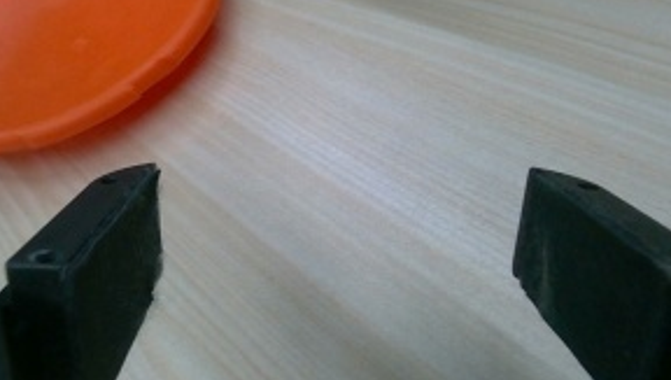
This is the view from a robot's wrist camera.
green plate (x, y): Not found
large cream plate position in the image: No large cream plate in view
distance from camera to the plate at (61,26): 9 inches
